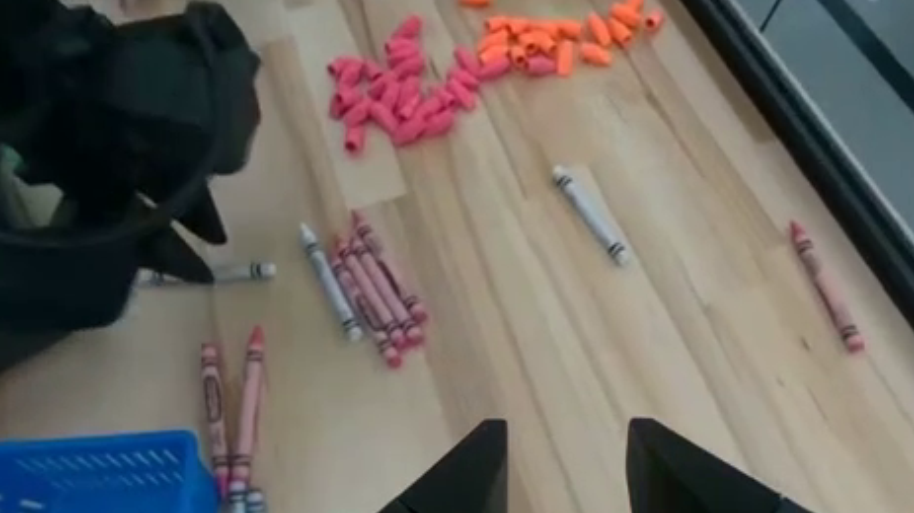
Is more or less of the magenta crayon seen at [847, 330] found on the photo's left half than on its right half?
Less
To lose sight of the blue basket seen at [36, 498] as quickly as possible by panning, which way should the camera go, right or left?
Right
